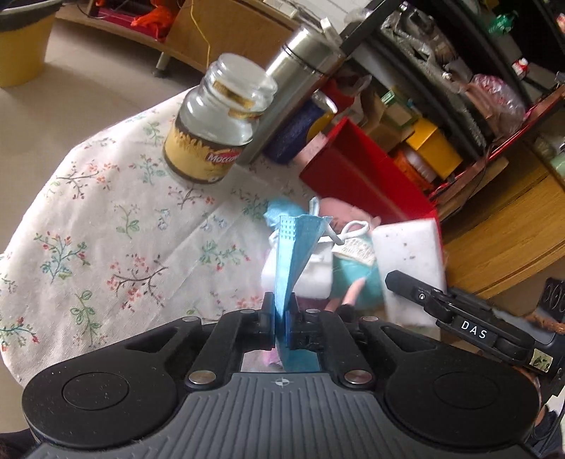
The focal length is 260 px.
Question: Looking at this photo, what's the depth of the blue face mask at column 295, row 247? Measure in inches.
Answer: 4.7 inches

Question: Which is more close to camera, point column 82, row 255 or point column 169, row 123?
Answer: Point column 82, row 255

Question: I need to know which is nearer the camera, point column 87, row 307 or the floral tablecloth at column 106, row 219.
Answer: Point column 87, row 307

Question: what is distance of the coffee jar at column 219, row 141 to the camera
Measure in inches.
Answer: 8.3 inches

